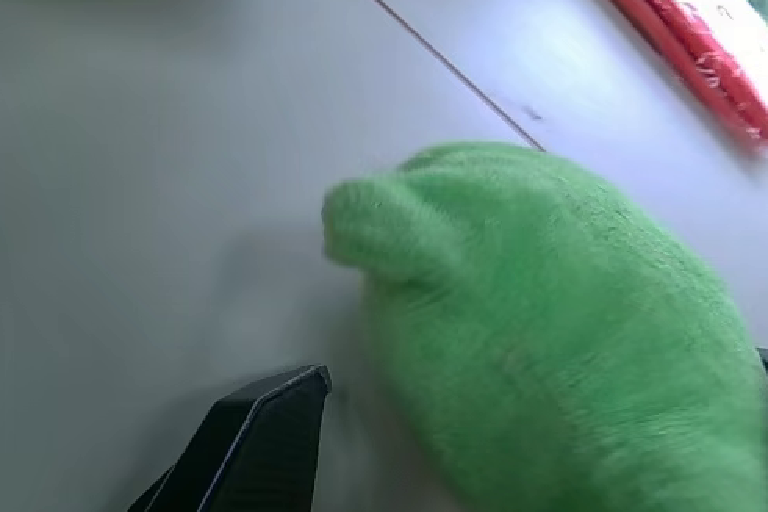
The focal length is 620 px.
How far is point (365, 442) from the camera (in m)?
0.108
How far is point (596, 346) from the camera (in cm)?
7.7
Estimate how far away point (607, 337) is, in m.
0.078
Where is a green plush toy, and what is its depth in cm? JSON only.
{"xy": [568, 359], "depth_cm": 7.7}
